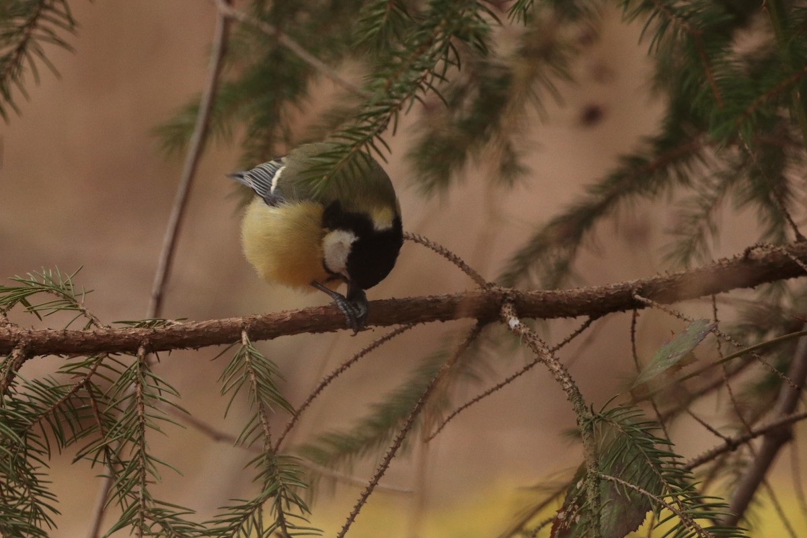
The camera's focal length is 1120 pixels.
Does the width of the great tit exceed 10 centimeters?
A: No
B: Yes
A
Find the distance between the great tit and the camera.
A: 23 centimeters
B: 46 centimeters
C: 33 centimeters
B
